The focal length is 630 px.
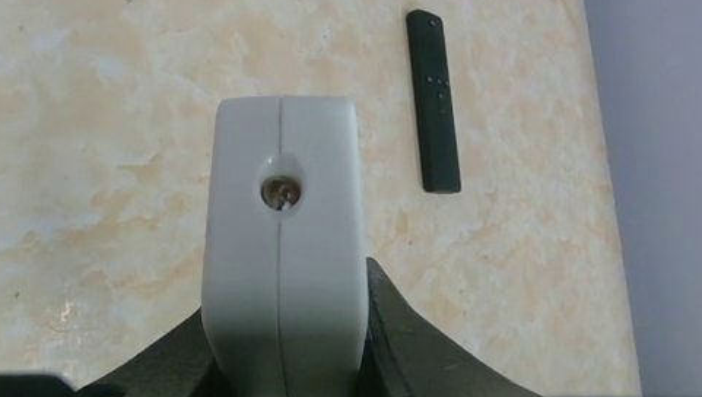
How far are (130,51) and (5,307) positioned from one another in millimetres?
145

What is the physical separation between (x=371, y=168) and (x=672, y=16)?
55.9cm

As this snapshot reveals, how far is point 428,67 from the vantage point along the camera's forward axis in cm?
51.8

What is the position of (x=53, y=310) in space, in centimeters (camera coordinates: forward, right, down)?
(27.9, -13.6, 5.1)

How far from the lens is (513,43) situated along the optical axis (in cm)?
66.1

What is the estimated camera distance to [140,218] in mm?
319

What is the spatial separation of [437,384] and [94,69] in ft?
0.923

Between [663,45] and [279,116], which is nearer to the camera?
[279,116]

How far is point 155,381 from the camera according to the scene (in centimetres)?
7.9

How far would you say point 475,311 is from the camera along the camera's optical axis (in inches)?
21.02

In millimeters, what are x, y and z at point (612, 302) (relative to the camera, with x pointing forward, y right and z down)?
(745, 298, 120)

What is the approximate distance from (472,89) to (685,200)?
37.5cm

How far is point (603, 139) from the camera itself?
0.802 m

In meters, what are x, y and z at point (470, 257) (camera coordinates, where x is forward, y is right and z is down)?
(0.541, 0.100, 0.050)

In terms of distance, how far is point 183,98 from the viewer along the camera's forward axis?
34.9 cm

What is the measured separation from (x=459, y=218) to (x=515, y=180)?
0.112 metres

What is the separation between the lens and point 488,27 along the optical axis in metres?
0.626

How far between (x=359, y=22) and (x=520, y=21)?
273mm

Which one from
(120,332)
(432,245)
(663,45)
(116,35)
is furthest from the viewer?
(663,45)

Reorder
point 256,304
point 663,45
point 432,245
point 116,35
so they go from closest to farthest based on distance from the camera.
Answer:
point 256,304
point 116,35
point 432,245
point 663,45

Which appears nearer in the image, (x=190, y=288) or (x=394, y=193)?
(x=190, y=288)

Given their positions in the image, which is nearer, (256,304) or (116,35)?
(256,304)

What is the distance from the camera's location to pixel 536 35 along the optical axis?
2.307 ft
